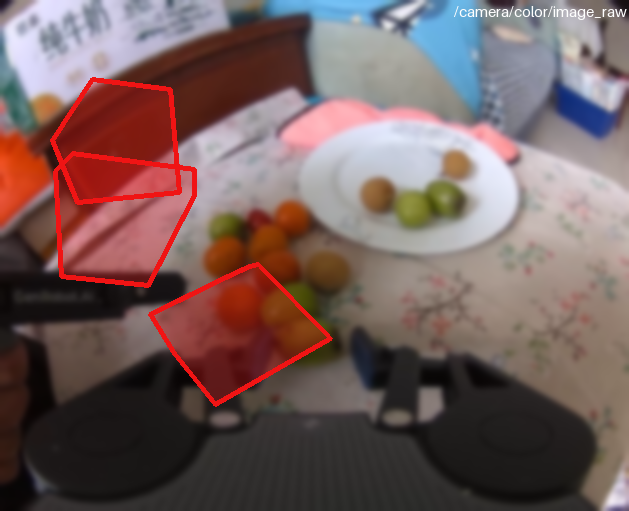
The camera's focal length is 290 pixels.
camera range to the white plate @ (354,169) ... 27.8 centimetres
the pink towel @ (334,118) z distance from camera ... 34.1 centimetres
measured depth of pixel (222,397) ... 6.4 centimetres
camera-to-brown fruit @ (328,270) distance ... 18.5 centimetres
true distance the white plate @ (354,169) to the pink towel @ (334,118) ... 11.3 centimetres
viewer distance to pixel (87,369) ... 18.6 centimetres
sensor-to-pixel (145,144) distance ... 34.2 centimetres
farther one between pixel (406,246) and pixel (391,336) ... pixel (406,246)
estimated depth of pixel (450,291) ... 17.6 centimetres
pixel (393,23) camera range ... 30.6 centimetres
